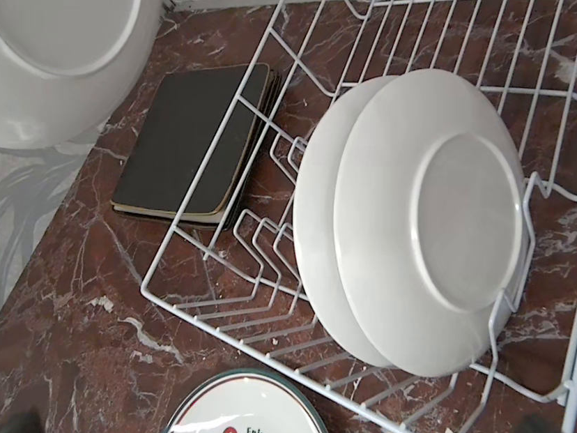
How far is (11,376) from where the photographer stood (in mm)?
658

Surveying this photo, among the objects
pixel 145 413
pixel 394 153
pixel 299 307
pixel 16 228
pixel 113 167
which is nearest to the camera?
pixel 394 153

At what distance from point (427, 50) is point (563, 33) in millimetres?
131

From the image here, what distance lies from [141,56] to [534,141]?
344mm

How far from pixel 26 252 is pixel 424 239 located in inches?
29.36

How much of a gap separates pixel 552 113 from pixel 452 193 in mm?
197

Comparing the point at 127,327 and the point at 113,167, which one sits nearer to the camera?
the point at 127,327

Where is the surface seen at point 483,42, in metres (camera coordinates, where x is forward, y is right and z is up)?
(0.491, 0.205, 0.174)

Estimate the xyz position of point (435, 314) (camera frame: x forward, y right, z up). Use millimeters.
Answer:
(307, 91, -56)

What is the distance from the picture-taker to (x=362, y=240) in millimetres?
283

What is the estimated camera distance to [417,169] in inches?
11.36

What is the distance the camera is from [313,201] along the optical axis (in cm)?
29.7

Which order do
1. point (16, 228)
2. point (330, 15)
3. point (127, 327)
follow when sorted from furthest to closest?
point (16, 228), point (330, 15), point (127, 327)

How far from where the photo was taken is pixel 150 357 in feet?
1.806

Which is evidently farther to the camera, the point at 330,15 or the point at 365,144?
the point at 330,15

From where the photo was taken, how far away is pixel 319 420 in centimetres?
40.9

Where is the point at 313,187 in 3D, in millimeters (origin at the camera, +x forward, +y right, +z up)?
(298, 14, 19)

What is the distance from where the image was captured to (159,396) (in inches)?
20.62

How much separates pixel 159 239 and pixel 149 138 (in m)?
0.134

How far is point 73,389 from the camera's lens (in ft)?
1.939

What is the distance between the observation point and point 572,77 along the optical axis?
1.414ft

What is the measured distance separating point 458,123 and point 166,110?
45.5 cm

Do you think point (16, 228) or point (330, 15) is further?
point (16, 228)
